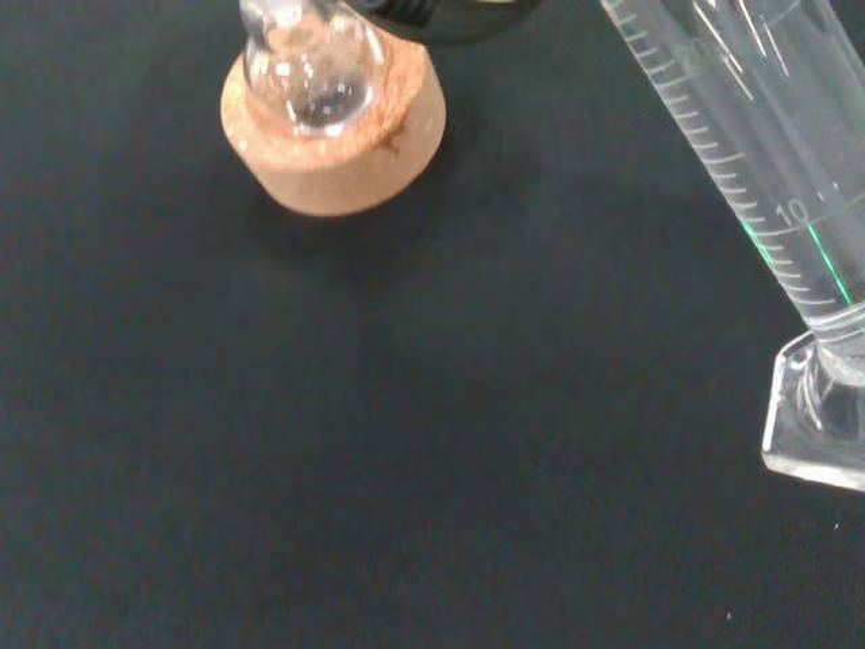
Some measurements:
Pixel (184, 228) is 0.0 centimetres above the table.
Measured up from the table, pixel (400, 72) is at 2.8 centimetres.
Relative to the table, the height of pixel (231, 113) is 2.9 centimetres.
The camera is 23.8 centimetres above the table.
